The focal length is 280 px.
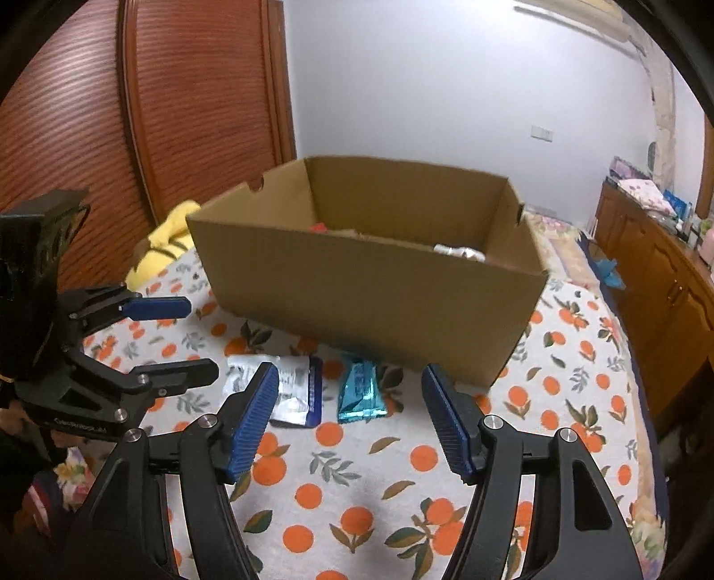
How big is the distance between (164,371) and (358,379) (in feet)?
0.472

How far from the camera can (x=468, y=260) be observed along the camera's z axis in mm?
145

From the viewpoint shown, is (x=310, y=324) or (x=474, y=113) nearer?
(x=310, y=324)

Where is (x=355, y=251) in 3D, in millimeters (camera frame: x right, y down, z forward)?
(4, -28, 173)

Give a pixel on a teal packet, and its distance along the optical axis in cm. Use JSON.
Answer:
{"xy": [361, 392], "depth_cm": 20.7}

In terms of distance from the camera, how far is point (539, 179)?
1558 mm

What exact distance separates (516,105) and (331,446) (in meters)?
2.159

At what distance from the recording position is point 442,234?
0.380 metres

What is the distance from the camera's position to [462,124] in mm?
1566

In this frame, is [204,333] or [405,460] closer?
[405,460]

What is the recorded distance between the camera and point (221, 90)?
75.4 centimetres

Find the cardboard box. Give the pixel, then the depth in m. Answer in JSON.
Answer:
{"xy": [370, 286], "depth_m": 0.188}

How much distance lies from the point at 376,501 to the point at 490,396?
5.08 inches

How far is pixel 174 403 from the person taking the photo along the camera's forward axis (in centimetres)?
20.8

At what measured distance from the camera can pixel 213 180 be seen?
0.896m

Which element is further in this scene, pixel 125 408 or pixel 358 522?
pixel 358 522

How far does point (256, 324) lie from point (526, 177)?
7.022 feet

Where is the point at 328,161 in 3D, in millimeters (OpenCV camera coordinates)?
(-32, -204, 382)

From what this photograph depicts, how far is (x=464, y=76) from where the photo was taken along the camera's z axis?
1.317 m
